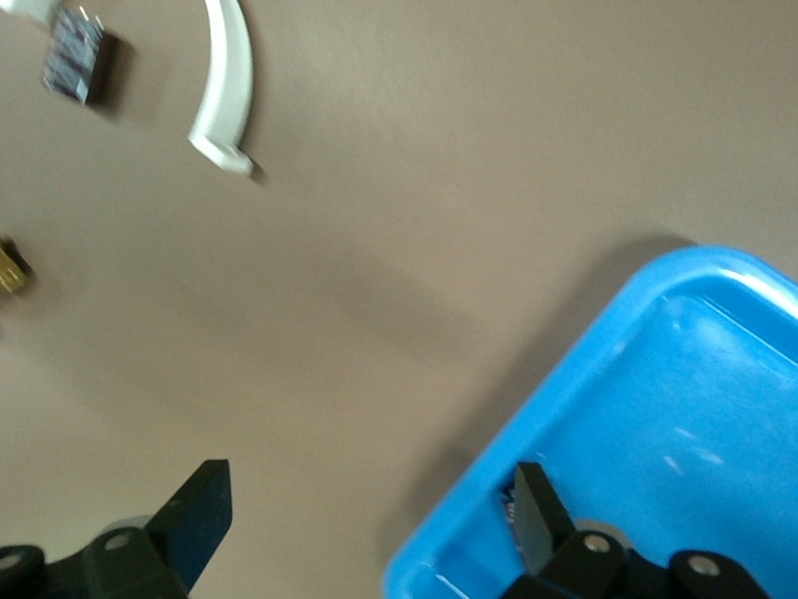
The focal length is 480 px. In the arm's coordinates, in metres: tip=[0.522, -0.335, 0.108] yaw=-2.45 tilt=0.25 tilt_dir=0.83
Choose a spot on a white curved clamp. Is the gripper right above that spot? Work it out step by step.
White curved clamp: at (222, 115)
Spot straight below the gripper: (434, 389)
Offset right in the picture ~ -0.113 m
Offset up in the picture ~ 0.155 m
Picture right, in the arm's axes = (cos(yaw), sin(yaw)) = (cos(-2.45), sin(-2.45)) = (-0.770, -0.638)
Picture up, in the arm's axes = (-sin(yaw), cos(yaw)) = (0.638, -0.770)
Move = offset right * picture right + offset up * picture up = -0.113 * (-0.770, -0.638) + 0.155 * (0.638, -0.770) = (0.186, -0.047) m
New position = tip + move = (0.522, -0.335) + (0.186, -0.047) = (0.708, -0.382) m
Length of the move = sqrt(0.186**2 + (-0.047)**2) = 0.192 m
Lined up (within 0.02 m)? 0.192 >= 0.02, so no
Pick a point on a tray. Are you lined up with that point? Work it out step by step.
Tray: at (661, 429)
Spot straight below the gripper: (434, 389)
Offset right in the picture ~ 0.117 m
Offset up in the picture ~ -0.014 m
Picture right, in the arm's axes = (cos(yaw), sin(yaw)) = (cos(-2.45), sin(-2.45)) = (-0.770, -0.638)
Picture up, in the arm's axes = (-sin(yaw), cos(yaw)) = (0.638, -0.770)
Move = offset right * picture right + offset up * picture up = 0.117 * (-0.770, -0.638) + (-0.014) * (0.638, -0.770) = (-0.099, -0.064) m
New position = tip + move = (0.522, -0.335) + (-0.099, -0.064) = (0.423, -0.399) m
Length of the move = sqrt((-0.099)**2 + (-0.064)**2) = 0.118 m
Lined up (within 0.02 m)? 0.118 >= 0.02, so no
